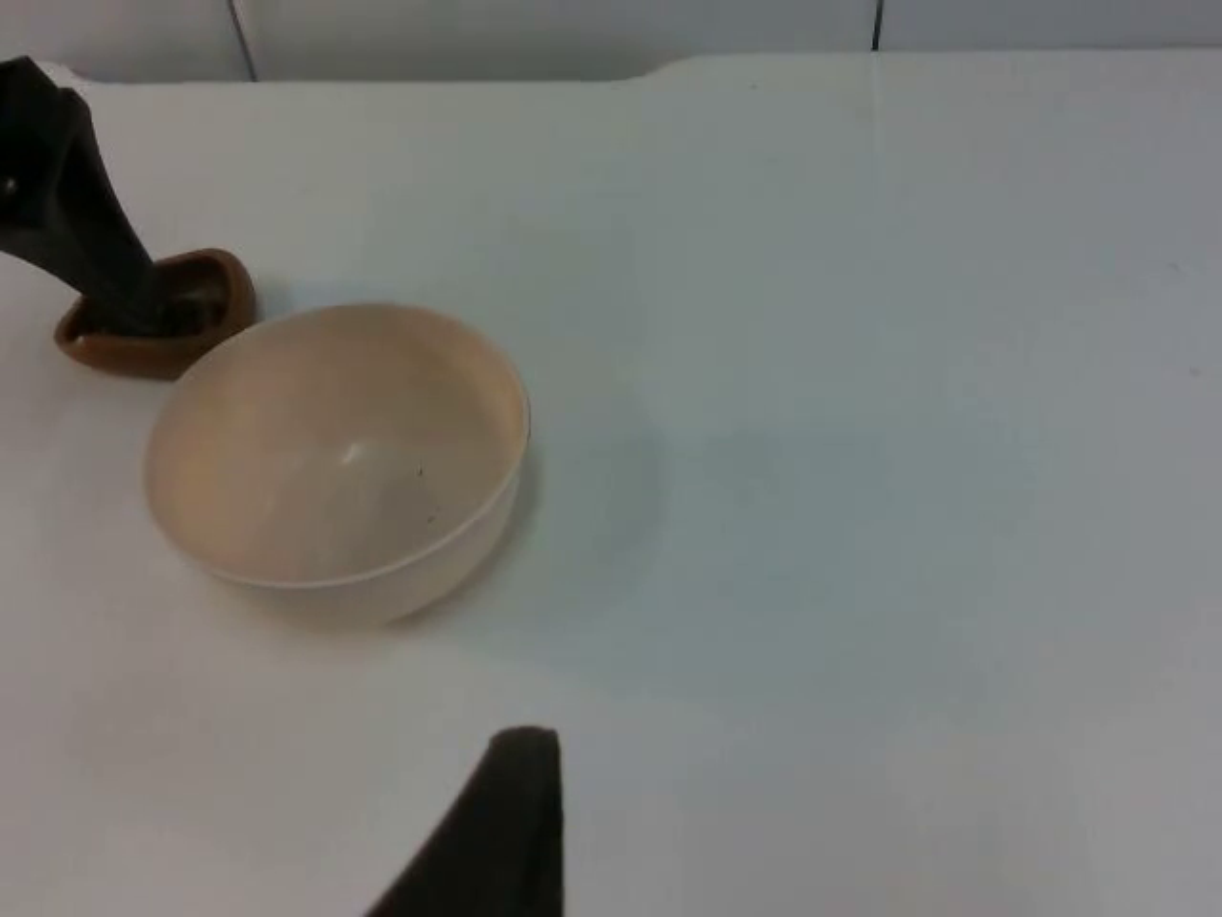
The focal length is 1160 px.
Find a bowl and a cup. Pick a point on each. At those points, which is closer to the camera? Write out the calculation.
Bowl: pixel (384, 583), depth ≈ 40.6 cm
Cup: pixel (182, 308), depth ≈ 57.0 cm
Compare the depths: 40.6 < 57.0
Answer: bowl
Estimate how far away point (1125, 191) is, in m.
0.615
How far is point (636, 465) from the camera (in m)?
0.510
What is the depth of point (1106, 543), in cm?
46.9
